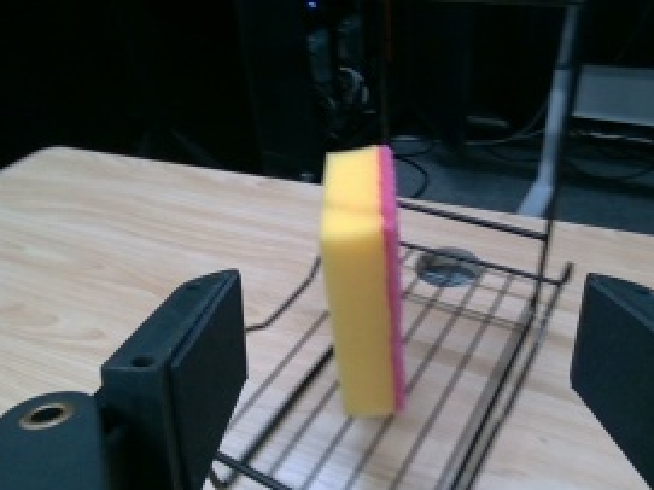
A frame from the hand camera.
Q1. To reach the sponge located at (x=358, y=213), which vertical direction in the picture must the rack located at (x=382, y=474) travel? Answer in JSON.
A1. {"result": "up"}

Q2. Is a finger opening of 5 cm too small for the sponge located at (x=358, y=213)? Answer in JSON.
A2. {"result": false}

